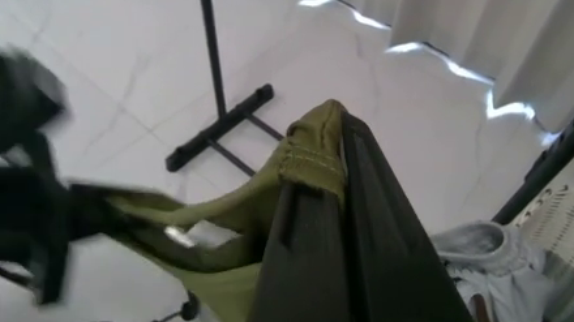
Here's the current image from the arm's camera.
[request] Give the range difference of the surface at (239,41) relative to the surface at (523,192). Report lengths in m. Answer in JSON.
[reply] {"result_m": 0.85}
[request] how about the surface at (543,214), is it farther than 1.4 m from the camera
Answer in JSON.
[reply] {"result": false}
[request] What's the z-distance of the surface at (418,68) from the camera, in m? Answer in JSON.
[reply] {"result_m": 1.43}
